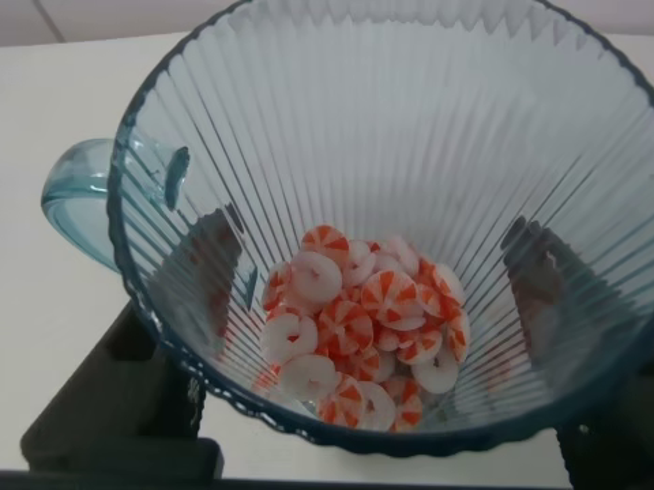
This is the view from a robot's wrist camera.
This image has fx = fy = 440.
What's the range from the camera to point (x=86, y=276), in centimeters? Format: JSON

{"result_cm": 18.1}

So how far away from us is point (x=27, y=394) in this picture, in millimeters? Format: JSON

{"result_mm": 160}

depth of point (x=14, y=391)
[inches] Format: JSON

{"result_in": 6.3}

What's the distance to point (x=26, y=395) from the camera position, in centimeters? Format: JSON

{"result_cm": 16.0}

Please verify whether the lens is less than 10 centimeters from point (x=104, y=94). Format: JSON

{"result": false}

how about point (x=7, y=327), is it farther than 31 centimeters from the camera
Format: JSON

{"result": false}

